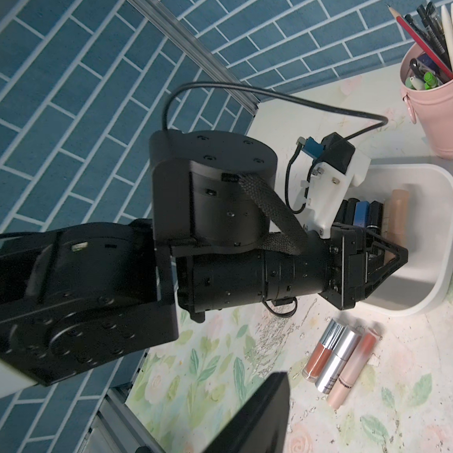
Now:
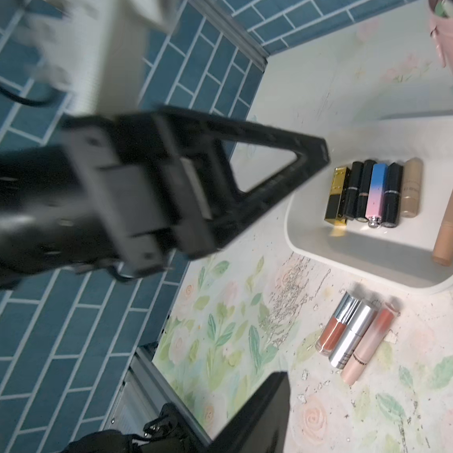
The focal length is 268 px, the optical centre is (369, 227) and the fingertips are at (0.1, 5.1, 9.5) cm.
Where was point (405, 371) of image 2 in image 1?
[387, 392]
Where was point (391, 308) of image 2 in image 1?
[374, 332]
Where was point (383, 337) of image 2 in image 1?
[366, 361]
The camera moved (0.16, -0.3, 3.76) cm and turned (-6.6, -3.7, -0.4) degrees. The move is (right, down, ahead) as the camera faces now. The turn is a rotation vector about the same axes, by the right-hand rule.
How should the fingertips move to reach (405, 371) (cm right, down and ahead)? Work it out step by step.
Match in image 1: (387, 392)
Lens distortion: small, but non-square pixels can throw off triangulation
Depth by eye ≈ 28.0 cm
Right of the camera ≈ 3.8 cm
Down from the camera ≈ 14.0 cm
Offset = (right, down, depth) - fingertips = (3.8, 14.0, 28.0) - (0.1, 5.1, 9.5) = (3.7, 8.9, 18.5) cm
Is that point where the fingertips would close? no
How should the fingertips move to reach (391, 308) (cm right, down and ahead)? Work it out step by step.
Match in image 1: (374, 332)
Lens distortion: small, but non-square pixels can throw off triangulation
Depth by eye ≈ 29.9 cm
Right of the camera ≈ 2.5 cm
Down from the camera ≈ 8.4 cm
Offset = (right, down, depth) - fingertips = (2.5, 8.4, 29.9) - (0.1, 5.1, 9.5) = (2.4, 3.3, 20.4) cm
Is that point where the fingertips would close? no
